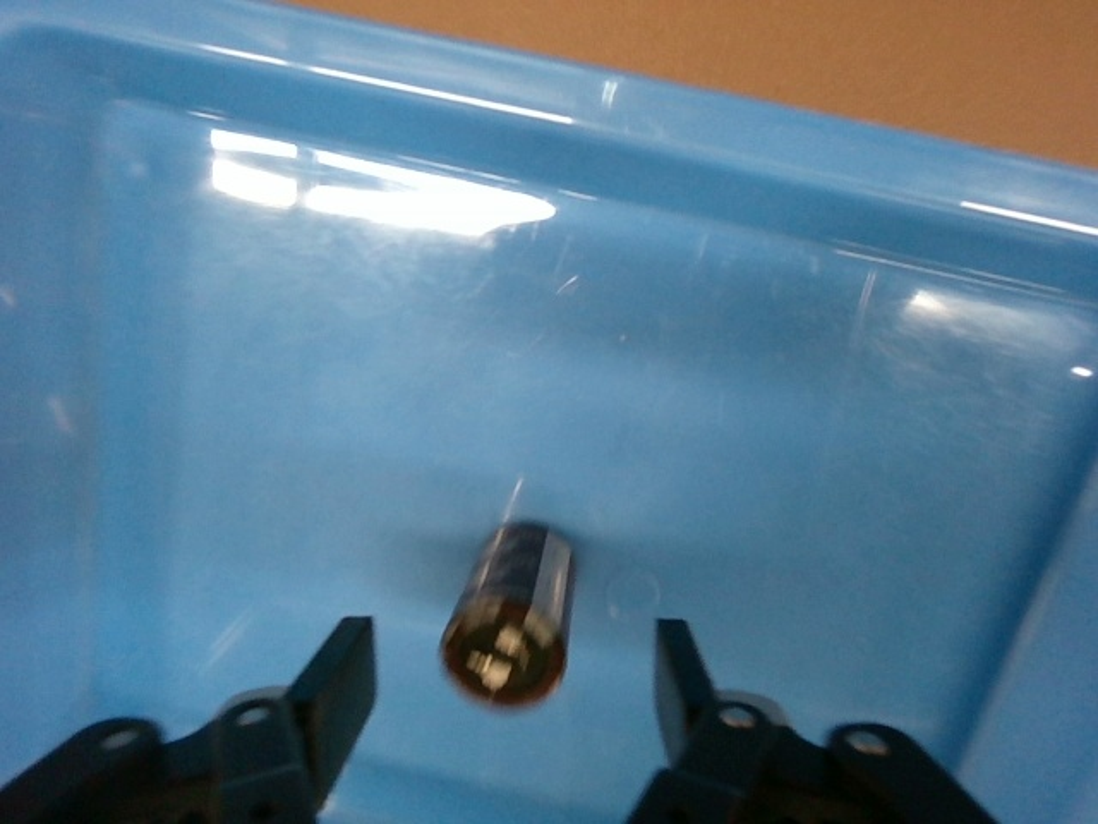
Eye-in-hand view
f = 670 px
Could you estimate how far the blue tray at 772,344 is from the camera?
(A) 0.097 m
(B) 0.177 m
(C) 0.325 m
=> B
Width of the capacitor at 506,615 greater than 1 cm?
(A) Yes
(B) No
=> A
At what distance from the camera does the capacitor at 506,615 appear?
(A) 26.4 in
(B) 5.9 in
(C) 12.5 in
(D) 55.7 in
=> B
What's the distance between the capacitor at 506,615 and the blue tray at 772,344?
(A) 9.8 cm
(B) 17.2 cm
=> A
